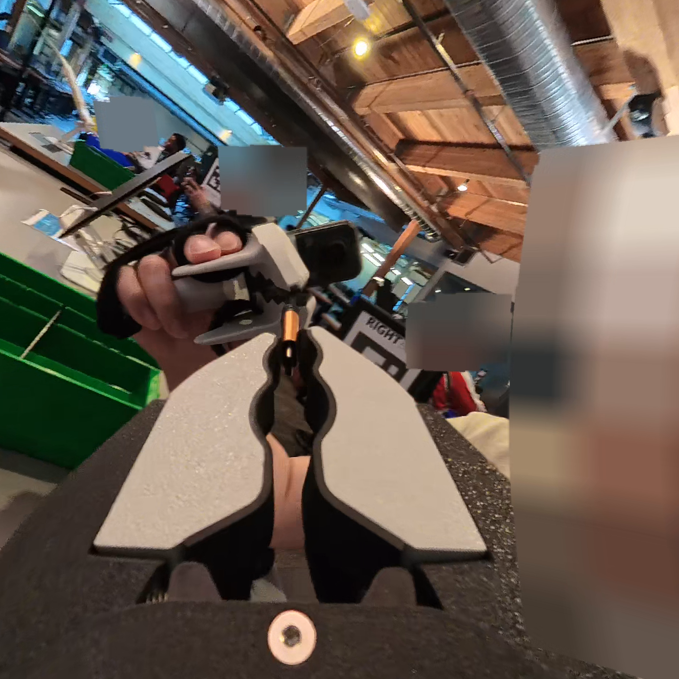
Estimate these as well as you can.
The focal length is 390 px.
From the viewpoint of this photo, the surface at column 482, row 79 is 3842 millimeters away.
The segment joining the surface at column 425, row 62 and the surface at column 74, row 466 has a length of 5419 millimeters.
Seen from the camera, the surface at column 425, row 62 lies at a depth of 4520 millimeters.
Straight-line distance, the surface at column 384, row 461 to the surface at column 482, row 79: 4590 millimeters.
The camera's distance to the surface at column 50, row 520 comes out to 63 millimeters.
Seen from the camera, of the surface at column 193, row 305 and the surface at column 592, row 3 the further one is the surface at column 592, row 3.
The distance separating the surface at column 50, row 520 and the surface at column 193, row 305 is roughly 180 millimeters.
